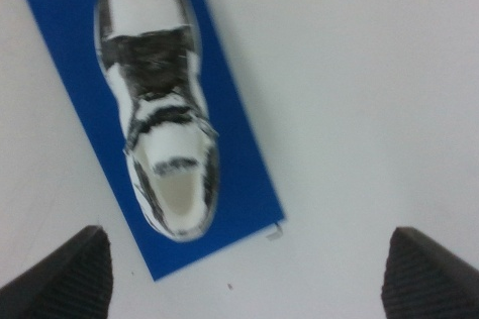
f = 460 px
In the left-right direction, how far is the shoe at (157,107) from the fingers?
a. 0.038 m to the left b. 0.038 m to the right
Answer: a. 0.038 m to the left
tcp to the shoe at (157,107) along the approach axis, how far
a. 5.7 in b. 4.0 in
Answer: b. 4.0 in
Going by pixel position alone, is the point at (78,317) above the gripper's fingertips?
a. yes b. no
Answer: b. no
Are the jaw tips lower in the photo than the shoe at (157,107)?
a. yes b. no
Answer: a. yes
